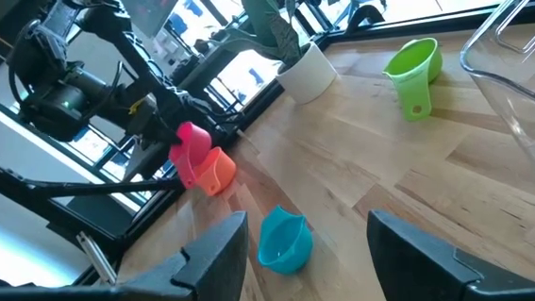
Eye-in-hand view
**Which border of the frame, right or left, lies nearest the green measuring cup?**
Right

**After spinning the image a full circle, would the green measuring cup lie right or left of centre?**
Right

